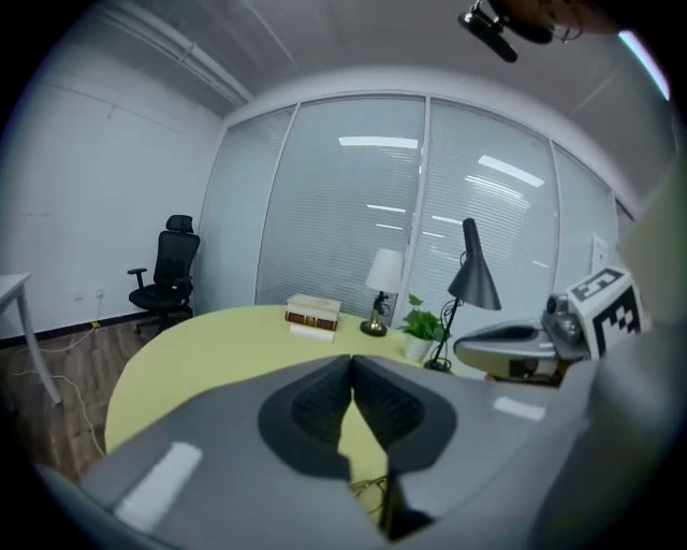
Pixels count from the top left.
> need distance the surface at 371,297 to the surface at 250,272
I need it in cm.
~100 cm
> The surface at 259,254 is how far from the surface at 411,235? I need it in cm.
~112 cm
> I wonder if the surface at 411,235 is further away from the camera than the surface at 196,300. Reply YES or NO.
NO
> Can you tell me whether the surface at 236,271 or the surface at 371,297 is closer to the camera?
the surface at 371,297
